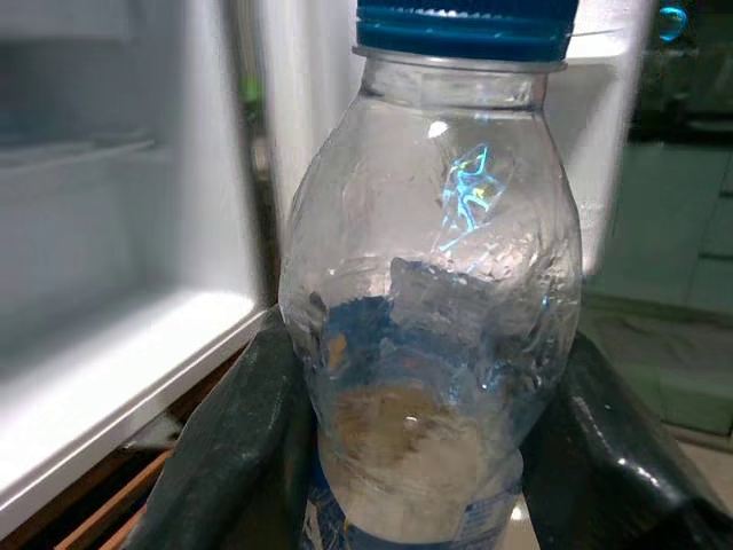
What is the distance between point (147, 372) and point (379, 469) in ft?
1.406

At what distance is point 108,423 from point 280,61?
333 millimetres

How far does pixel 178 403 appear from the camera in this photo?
43.0cm

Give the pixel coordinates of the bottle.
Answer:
[434,331]

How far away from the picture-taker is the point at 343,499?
0.243ft

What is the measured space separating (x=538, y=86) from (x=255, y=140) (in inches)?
15.81

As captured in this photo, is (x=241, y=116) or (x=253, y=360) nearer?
(x=253, y=360)

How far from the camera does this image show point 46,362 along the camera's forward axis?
446 mm

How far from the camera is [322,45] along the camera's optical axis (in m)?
0.397

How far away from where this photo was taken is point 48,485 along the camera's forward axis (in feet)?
1.114

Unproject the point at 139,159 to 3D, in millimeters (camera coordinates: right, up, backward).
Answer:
(-242, 120, -485)

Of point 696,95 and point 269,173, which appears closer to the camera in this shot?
point 269,173

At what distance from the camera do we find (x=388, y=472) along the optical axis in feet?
0.230

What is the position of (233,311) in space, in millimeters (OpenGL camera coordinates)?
(-154, -41, -522)

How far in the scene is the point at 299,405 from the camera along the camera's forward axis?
0.218ft

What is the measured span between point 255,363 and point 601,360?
0.167ft

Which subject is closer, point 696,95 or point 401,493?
point 401,493

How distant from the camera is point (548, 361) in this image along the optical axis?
65 millimetres
